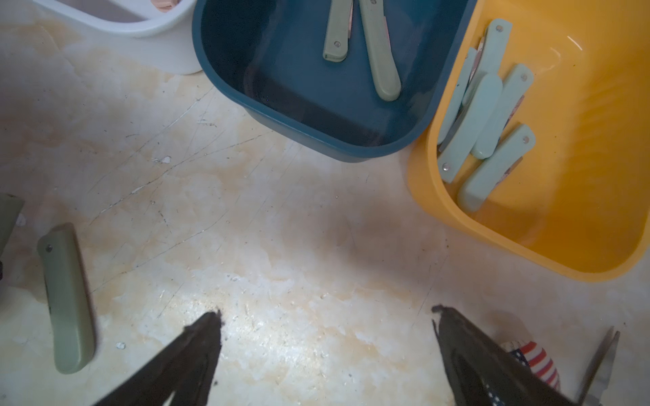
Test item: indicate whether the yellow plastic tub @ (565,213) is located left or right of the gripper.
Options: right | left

right

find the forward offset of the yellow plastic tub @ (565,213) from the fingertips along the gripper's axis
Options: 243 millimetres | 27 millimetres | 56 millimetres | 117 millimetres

117 millimetres

